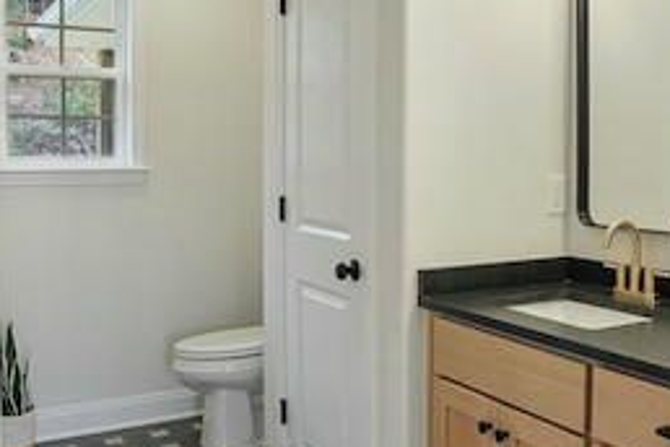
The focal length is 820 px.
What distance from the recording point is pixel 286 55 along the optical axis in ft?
9.86

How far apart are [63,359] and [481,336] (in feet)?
7.78

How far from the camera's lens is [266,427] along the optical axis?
10.8 feet

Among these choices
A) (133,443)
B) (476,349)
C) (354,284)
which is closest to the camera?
(476,349)

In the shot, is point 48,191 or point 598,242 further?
point 48,191

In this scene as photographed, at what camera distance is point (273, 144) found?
312 centimetres

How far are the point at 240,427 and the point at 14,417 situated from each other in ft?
2.94

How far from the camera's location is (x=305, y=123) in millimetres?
2901

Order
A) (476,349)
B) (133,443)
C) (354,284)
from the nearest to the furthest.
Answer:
1. (476,349)
2. (354,284)
3. (133,443)

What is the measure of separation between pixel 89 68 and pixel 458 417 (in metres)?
2.53

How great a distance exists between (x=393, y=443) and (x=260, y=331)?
1.36 m

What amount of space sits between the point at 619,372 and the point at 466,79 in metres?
1.02

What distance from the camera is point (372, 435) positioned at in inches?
99.4

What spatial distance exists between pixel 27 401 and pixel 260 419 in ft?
3.27

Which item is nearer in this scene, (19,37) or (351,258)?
(351,258)

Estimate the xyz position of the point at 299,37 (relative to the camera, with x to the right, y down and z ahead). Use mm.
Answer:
(-119, -666, 2906)

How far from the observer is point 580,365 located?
1789 millimetres

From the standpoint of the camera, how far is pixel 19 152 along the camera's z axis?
12.5ft

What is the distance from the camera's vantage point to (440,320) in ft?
7.49

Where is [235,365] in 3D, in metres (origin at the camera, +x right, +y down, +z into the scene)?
(-0.40, 0.57, 3.50)

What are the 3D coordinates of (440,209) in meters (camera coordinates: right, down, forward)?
(0.31, -0.04, 2.36)

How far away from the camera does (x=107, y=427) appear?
3934 mm

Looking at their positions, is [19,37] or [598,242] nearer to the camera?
[598,242]
